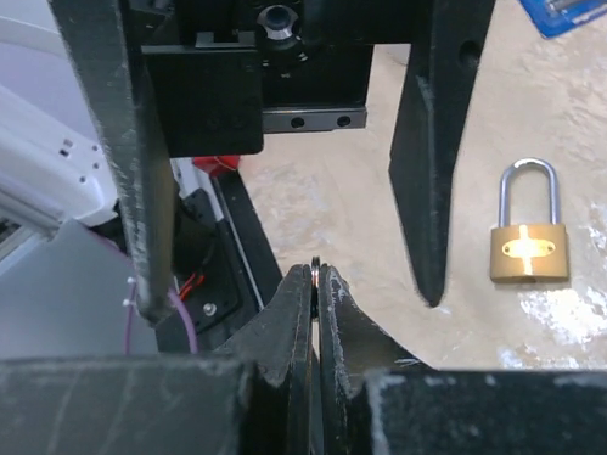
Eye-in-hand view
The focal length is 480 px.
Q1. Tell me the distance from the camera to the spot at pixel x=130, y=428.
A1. Maybe 31 millimetres.

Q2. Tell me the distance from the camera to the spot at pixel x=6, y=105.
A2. Maybe 381 millimetres.

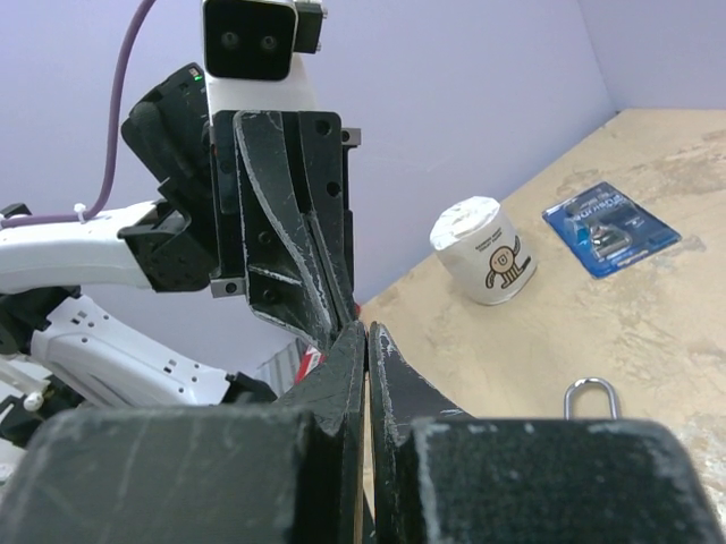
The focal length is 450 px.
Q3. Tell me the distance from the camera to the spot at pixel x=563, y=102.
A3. Maybe 806 millimetres.

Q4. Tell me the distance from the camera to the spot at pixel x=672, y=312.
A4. Maybe 439 millimetres.

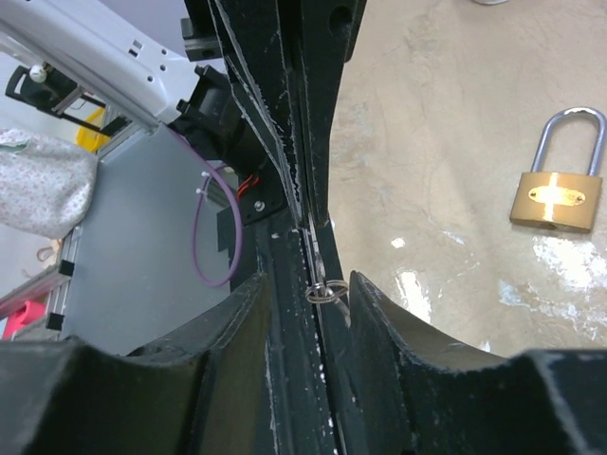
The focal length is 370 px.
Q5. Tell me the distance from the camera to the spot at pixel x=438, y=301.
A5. Maybe 332 millimetres.

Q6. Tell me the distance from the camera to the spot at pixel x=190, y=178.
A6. Maybe 622 millimetres.

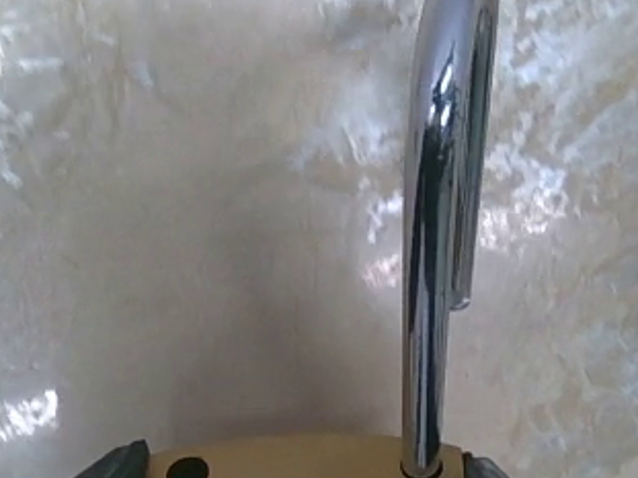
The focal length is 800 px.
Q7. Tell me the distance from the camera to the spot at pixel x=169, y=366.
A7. Maybe 162 millimetres.

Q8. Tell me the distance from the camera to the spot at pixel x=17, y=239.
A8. Maybe 153 millimetres.

